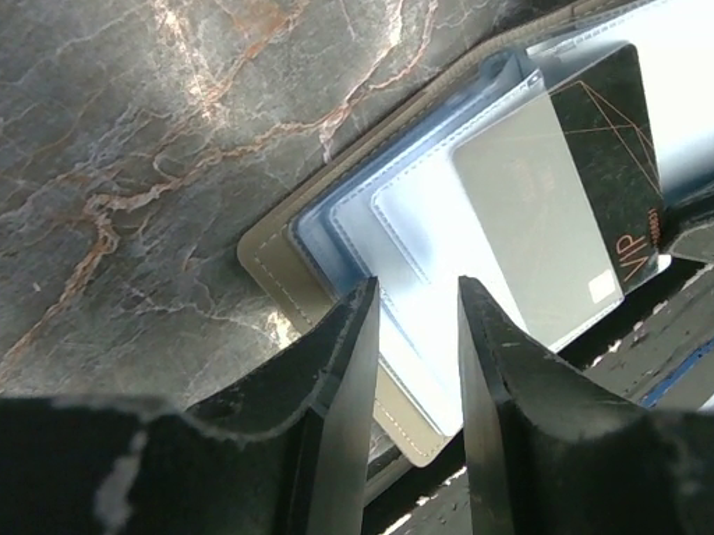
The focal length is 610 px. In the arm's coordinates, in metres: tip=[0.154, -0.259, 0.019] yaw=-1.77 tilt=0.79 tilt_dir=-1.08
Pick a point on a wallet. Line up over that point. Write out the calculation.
Wallet: pixel (391, 218)
Going straight down, the gripper lands at: (406, 285)
Error right in the image ≈ -0.004 m
Error up in the image ≈ 0.020 m
Image right, in the arm's axes = (cos(yaw), sin(yaw)) = (cos(-1.77), sin(-1.77)) = (-0.198, -0.980)
Image up, in the arm's axes = (-sin(yaw), cos(yaw)) = (0.980, -0.198)
Move = error right · image right + error up · image up = -0.004 · (-0.198, -0.980) + 0.020 · (0.980, -0.198) = (0.020, 0.000) m
Target = tip + move = (0.154, -0.259) + (0.020, 0.000) = (0.174, -0.259) m
Distance to move = √(0.020² + 0.000²) = 0.02000 m
Lined up already (within 0.02 m)? 0.02000 ≥ 0.02, so no
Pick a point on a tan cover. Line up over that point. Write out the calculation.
Tan cover: pixel (272, 259)
Going straight down, the gripper lands at: (406, 285)
Error right in the image ≈ -0.032 m
Error up in the image ≈ 0.015 m
Image right, in the arm's axes = (cos(yaw), sin(yaw)) = (cos(-1.77), sin(-1.77)) = (-0.198, -0.980)
Image up, in the arm's axes = (-sin(yaw), cos(yaw)) = (0.980, -0.198)
Move = error right · image right + error up · image up = -0.032 · (-0.198, -0.980) + 0.015 · (0.980, -0.198) = (0.021, 0.028) m
Target = tip + move = (0.154, -0.259) + (0.021, 0.028) = (0.175, -0.231) m
Distance to move = √(0.021² + 0.028²) = 0.035 m
Lined up already (within 0.02 m)? 0.035 ≥ 0.02, so no
